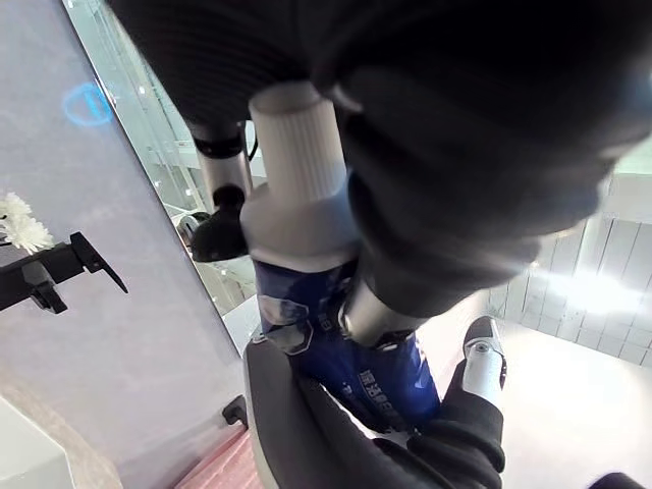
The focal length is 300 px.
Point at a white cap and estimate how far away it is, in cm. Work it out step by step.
Pixel: (295, 122)
Edges: (285, 84), (313, 201)
Span in the image = sqrt((313 - 285)^2 + (201 - 84)^2) = 120 px
Actual span ≈ 2.9 cm
Depth = focal length * actual span / span in the image = 300 * 2.9 / 120 = 7.2 cm
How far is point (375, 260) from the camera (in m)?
0.077
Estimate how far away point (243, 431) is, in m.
0.749
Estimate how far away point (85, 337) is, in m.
0.495
